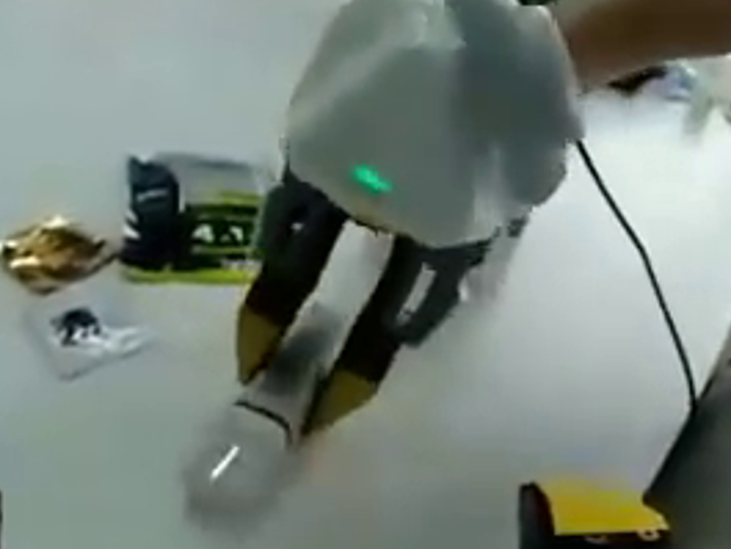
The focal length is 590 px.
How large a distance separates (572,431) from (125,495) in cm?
23.7

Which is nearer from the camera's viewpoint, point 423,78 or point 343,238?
point 423,78

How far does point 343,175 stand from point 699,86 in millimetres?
1294

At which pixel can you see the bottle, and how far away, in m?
(252,448), 0.247 m

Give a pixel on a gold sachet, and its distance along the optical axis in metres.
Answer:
(51, 252), 0.327 metres

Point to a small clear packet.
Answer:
[86, 335]

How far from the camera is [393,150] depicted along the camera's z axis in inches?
5.88

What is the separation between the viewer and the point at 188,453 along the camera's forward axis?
249 mm

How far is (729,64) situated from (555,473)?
4.777 ft

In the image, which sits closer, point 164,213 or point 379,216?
point 379,216

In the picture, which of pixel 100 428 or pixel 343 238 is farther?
pixel 343 238

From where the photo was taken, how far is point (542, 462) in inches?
11.47

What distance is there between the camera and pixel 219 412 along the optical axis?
10.69 inches

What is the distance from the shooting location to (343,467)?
10.42 inches

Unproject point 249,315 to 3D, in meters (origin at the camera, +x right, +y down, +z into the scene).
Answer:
(-0.051, 0.019, 0.255)

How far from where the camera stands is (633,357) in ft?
1.246

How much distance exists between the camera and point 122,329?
29.6 centimetres

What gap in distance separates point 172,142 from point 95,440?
12.08 inches

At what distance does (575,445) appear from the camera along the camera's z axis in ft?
1.005

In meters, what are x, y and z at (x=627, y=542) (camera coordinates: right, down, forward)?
(0.049, 0.048, 0.090)
